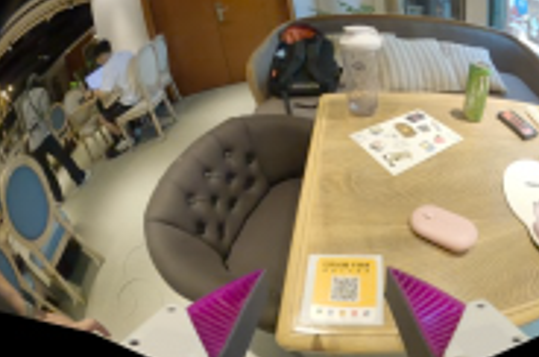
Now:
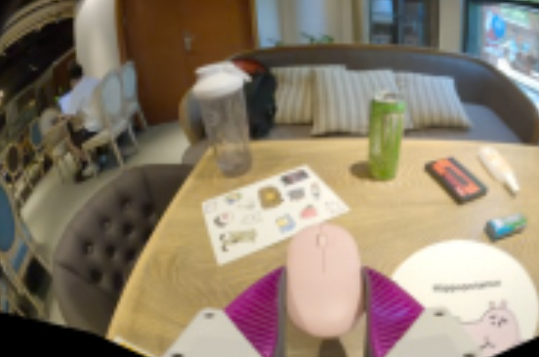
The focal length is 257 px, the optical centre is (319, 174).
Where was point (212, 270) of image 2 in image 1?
[389, 179]
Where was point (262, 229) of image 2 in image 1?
[413, 150]
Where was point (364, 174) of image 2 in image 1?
[461, 117]
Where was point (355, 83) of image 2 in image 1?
[409, 49]
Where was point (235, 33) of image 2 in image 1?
[269, 3]
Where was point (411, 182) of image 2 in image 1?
[492, 125]
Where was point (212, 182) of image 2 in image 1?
[347, 121]
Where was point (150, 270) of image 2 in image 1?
[328, 189]
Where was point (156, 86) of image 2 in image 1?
[188, 57]
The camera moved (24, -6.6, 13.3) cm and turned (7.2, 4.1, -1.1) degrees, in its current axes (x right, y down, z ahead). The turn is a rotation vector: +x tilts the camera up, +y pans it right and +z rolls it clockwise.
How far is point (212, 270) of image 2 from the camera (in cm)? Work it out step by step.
Same point in image 1: (389, 179)
Lens distortion: too large to triangulate
Depth ≈ 31.5 cm
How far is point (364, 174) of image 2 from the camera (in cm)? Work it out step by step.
Same point in image 1: (461, 117)
Lens distortion: too large to triangulate
Depth ≈ 48.1 cm
